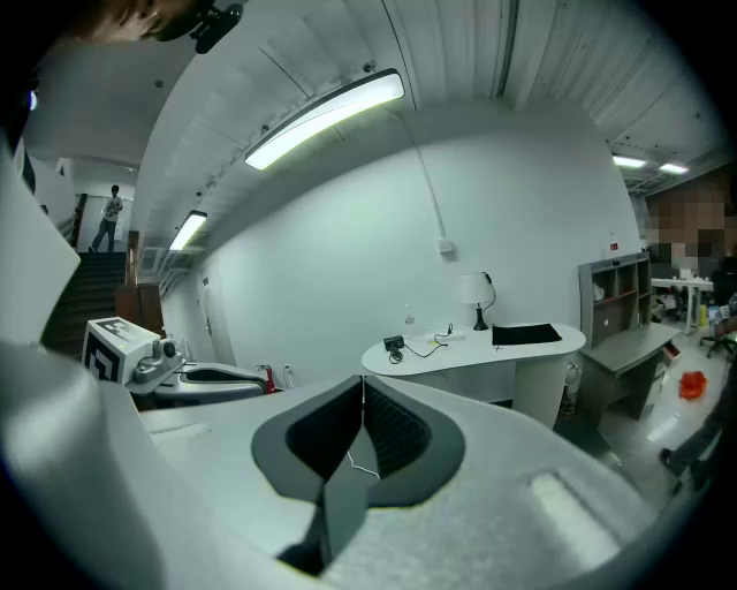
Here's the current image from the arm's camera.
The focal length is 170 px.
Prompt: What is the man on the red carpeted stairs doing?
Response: The stairs aren't red; they look dark, and the person is standing at the top.

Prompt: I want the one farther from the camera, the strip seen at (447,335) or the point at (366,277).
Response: Looks like the point at (366,277).

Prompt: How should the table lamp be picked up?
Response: By its stem, minding the cord.

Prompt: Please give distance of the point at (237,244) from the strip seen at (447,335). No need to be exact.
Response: About 2563 mm apart.

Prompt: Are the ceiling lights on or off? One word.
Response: On

